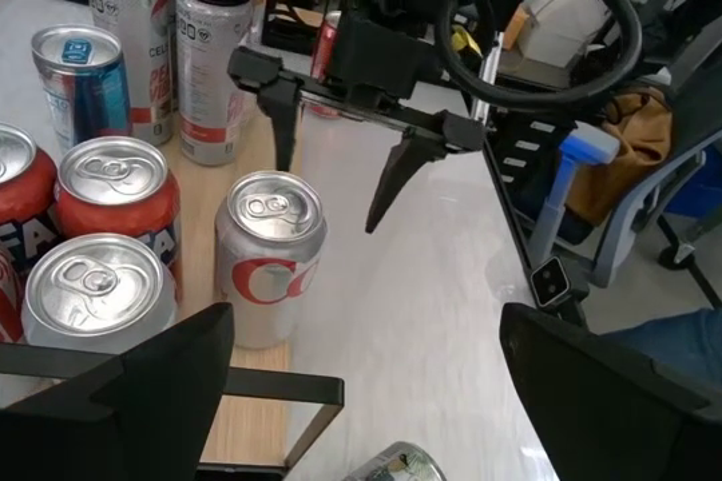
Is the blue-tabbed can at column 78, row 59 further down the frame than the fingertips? no
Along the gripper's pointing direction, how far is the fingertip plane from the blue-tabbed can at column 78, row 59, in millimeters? 192 mm
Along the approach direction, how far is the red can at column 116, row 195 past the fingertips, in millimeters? 121 mm
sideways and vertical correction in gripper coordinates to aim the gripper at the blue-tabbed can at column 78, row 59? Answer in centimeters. left 16.4 cm and up 7.3 cm
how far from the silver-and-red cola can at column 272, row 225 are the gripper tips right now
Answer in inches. 5.3 in
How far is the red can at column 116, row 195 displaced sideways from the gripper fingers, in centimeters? left 11.8 cm
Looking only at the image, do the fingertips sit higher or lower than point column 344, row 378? higher
